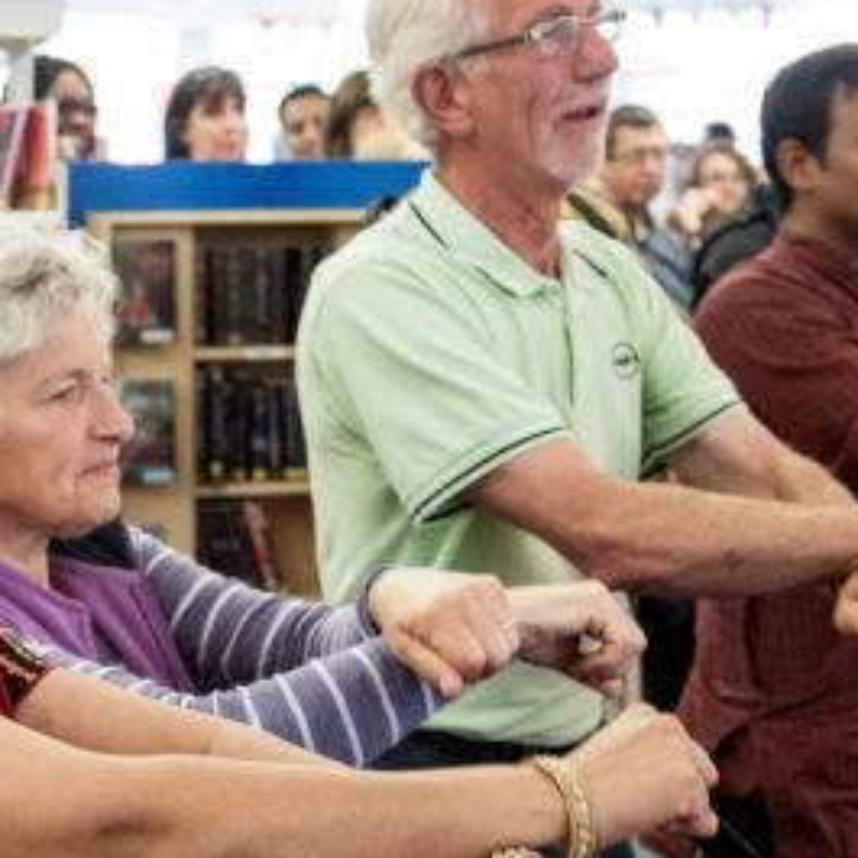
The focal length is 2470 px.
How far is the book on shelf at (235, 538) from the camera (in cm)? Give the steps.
Edge pixels: (240, 498), (241, 581)
True span ≈ 21.5 cm
Span in the image = √((241 − 240)² + (581 − 498)²) = 83 px
Depth = focal length × true span ÷ span in the image = 2470 × 21.5 ÷ 83 = 639.8 cm
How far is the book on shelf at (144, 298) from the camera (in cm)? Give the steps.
Edge pixels: (144, 237), (144, 347)
True span ≈ 28.2 cm
Span in the image = 347 − 237 = 110 px
Depth = focal length × true span ÷ span in the image = 2470 × 28.2 ÷ 110 = 633.2 cm
